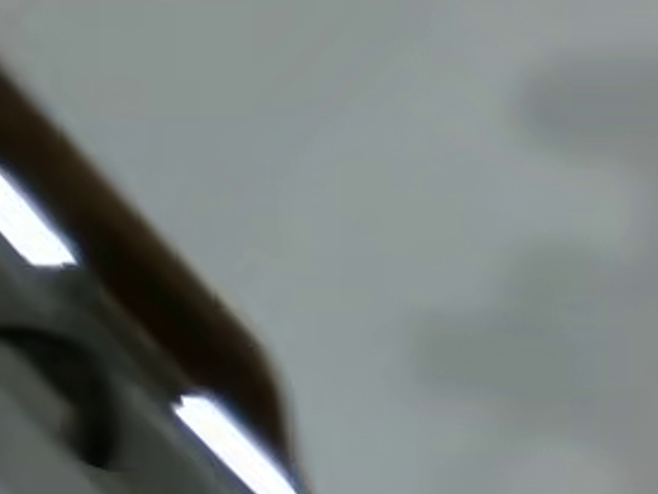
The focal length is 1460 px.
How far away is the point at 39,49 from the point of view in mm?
475

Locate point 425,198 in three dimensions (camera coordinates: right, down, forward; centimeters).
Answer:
(3.0, -1.5, 46.0)

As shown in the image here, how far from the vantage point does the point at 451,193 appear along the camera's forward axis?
459 millimetres

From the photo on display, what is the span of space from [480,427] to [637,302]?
63mm

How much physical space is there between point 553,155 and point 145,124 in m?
0.13

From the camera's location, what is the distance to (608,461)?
0.46 metres

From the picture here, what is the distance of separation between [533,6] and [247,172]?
0.337 feet

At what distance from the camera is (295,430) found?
0.48m

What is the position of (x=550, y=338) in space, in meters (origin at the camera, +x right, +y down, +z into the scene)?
(0.069, 0.029, 0.460)

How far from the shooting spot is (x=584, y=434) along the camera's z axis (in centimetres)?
46.2

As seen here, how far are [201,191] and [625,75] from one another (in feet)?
0.45

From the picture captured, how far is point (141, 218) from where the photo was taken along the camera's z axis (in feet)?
1.57

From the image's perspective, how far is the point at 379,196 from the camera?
0.46m

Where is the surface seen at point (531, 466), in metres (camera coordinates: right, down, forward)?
(0.064, 0.070, 0.466)

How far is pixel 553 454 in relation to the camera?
465mm

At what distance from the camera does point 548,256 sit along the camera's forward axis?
0.46 metres

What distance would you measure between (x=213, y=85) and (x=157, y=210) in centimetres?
4.5

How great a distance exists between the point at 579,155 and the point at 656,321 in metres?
0.06
